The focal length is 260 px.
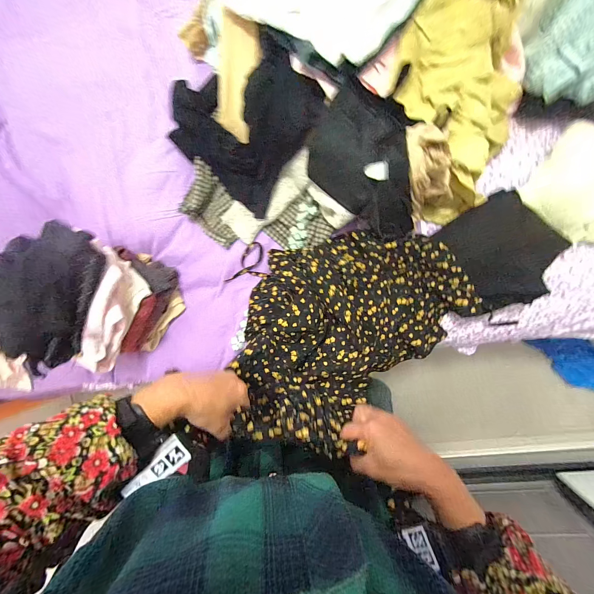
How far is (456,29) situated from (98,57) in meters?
0.820

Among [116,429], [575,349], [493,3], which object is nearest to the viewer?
[116,429]

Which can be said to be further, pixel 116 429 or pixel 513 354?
pixel 513 354

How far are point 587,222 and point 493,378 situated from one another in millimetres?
707

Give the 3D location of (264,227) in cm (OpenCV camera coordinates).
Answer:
(-7.5, -16.0, 60.0)

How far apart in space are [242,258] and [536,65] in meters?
0.630

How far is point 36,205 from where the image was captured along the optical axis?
645mm

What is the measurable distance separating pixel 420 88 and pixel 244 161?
345 millimetres

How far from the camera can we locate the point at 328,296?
0.515 metres

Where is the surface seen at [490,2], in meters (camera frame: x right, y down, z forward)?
(0.297, -0.450, 0.398)

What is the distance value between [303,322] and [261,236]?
9.64 inches

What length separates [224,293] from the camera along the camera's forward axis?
637mm

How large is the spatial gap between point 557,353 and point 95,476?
1.299 metres

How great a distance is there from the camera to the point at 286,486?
0.183 meters

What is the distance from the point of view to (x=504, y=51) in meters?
0.430

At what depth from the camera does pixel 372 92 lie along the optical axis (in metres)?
0.470

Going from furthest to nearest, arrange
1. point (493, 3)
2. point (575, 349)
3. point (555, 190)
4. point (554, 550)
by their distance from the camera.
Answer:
point (575, 349), point (554, 550), point (555, 190), point (493, 3)

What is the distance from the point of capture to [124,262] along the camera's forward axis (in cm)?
56.7

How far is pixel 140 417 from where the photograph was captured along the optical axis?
250mm

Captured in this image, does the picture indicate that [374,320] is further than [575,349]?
No

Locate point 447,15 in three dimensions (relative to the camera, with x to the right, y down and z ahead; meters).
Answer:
(0.243, -0.453, 0.420)

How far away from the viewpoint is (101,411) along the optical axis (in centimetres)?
23.6

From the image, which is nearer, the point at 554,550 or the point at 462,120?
the point at 462,120
